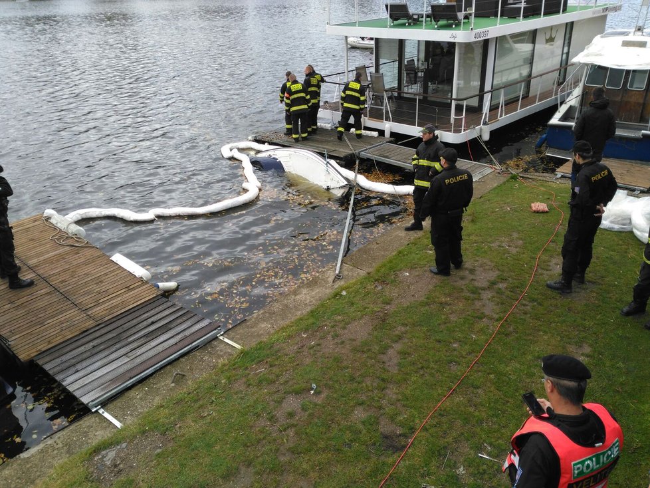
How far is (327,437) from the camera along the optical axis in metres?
5.04

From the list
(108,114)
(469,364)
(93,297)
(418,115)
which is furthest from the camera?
(108,114)

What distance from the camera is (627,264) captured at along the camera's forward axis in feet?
26.0

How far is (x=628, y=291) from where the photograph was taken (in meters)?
7.18

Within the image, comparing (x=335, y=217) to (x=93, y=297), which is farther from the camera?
(x=335, y=217)

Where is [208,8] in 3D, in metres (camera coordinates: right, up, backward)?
(-15.92, 32.06, -68.12)

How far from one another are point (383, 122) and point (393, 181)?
260 cm

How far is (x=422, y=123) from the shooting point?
15.4 meters

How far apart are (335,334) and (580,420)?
405cm

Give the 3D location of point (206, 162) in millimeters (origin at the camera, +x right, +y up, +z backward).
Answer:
(-3969, 2724, -16703)

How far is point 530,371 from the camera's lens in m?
5.71

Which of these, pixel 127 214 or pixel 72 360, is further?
pixel 127 214

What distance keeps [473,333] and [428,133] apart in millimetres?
3766

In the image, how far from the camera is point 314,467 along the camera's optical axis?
15.5 ft

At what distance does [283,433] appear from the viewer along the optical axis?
514 centimetres

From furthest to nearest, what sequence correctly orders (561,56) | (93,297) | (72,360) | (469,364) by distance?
(561,56) → (93,297) → (72,360) → (469,364)

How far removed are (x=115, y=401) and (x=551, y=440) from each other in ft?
17.5

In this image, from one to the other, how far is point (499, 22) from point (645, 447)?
14.0m

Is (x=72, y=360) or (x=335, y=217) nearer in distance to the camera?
(x=72, y=360)

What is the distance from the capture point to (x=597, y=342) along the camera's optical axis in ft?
20.1

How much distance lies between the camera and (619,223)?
9188 millimetres

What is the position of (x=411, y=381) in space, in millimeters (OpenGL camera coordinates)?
(980, -1570, -5684)

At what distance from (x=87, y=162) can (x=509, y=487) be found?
17.0 m
